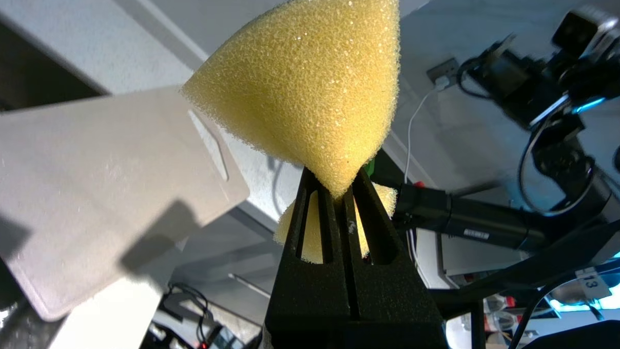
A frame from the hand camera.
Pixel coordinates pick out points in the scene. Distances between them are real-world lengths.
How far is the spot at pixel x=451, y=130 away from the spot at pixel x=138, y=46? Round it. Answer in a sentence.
The distance is about 100 cm.
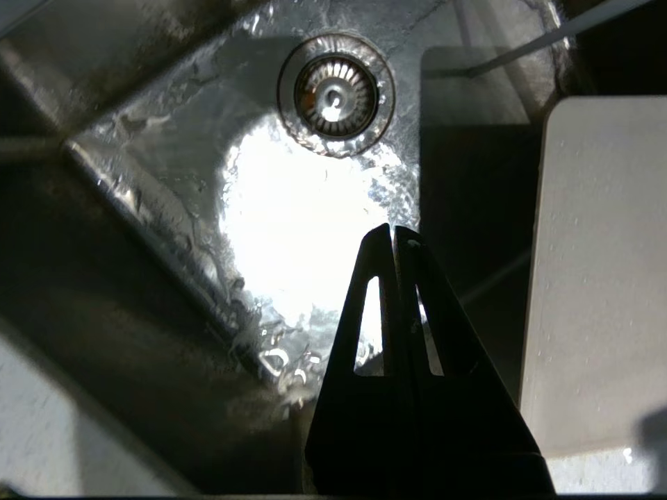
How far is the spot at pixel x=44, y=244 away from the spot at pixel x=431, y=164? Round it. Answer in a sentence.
The distance is about 36 cm.
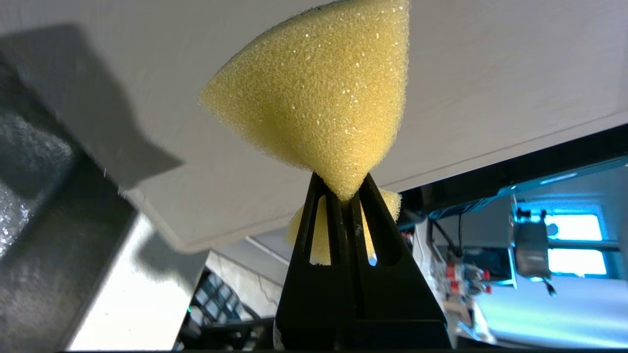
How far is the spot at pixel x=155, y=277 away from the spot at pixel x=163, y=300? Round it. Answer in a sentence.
The distance is about 3 cm.
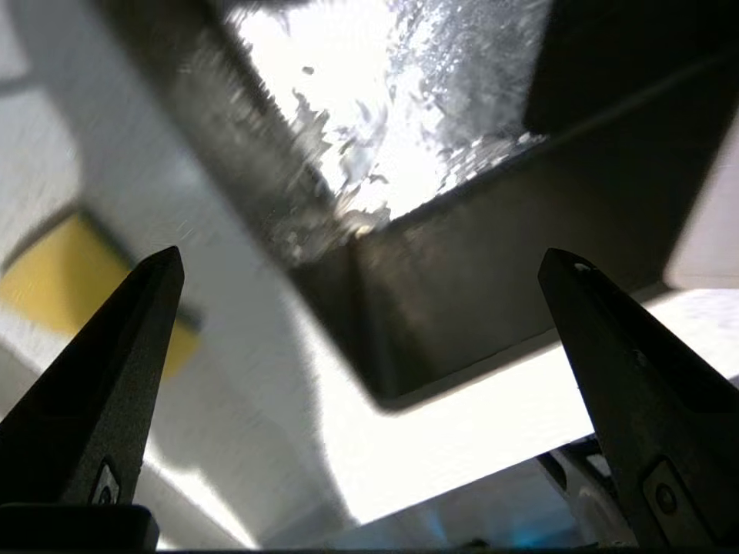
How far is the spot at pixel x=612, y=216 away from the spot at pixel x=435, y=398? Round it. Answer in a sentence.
The distance is about 19 cm.
